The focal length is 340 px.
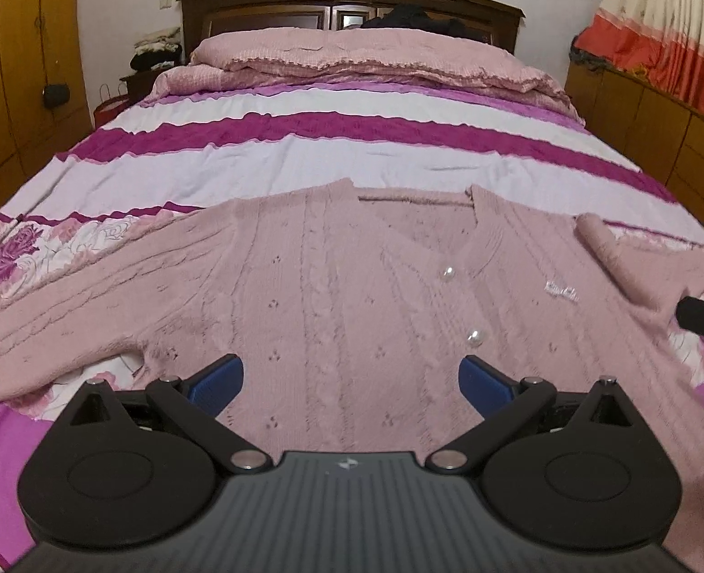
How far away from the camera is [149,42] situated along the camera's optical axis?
1367 millimetres

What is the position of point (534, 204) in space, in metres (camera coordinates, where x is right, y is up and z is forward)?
(0.248, 0.110, 0.405)

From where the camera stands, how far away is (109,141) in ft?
1.816

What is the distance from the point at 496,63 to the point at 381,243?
4.281 ft

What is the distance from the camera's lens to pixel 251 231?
0.311 meters

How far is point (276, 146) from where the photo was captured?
0.475 meters

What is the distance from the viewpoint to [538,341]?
0.770ft

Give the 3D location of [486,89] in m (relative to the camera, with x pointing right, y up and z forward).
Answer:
(0.481, 0.699, 0.994)

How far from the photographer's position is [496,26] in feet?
4.926

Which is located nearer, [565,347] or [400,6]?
[565,347]

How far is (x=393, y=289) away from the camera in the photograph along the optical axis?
26.7 centimetres

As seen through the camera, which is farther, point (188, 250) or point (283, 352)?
point (188, 250)

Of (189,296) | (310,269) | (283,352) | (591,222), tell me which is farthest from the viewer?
(591,222)

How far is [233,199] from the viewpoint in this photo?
33.4 centimetres

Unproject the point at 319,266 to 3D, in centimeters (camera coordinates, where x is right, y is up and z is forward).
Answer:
(-2.7, 1.7, 28.2)

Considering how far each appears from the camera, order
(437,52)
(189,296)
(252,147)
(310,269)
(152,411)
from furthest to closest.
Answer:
(437,52) → (252,147) → (310,269) → (189,296) → (152,411)

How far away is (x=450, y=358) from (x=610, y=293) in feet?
0.680

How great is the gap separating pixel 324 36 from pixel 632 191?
128.6cm

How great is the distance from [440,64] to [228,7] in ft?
4.626

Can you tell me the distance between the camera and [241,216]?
0.323 metres

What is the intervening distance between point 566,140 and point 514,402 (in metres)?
0.976

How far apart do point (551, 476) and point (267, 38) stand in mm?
1495
